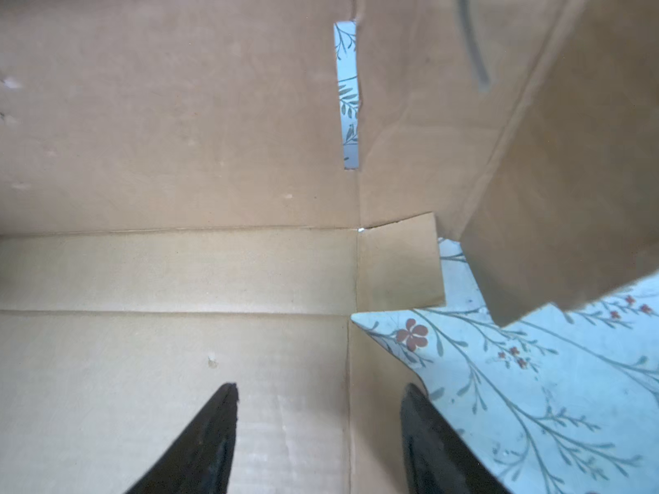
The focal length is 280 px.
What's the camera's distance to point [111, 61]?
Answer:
8.8 cm
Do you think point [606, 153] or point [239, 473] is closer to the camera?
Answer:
Point [606, 153]
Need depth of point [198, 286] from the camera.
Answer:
17.8 cm
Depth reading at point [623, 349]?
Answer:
13.8 cm
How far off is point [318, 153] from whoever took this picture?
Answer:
12.0 cm
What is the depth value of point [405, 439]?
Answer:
9.4 cm
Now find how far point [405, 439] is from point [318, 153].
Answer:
10.6 cm
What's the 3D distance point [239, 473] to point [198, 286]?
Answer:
10.1 cm
